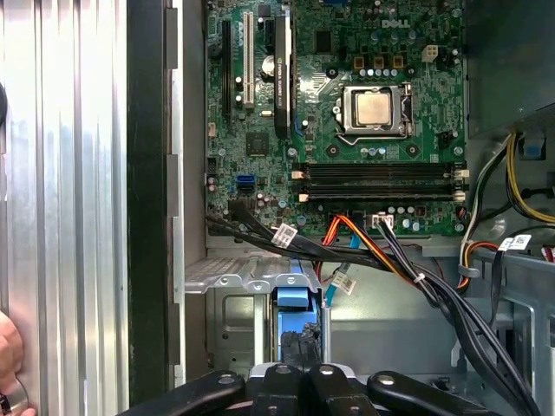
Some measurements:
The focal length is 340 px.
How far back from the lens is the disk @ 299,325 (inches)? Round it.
7 in.

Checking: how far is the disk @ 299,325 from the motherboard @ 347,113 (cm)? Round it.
That's roughly 21 cm.

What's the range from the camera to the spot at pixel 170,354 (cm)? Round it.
17 cm from the camera.

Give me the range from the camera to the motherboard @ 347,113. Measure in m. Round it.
Close to 0.32 m.

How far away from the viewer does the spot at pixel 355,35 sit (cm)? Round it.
Around 33 cm.

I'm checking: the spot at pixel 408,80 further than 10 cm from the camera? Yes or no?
yes

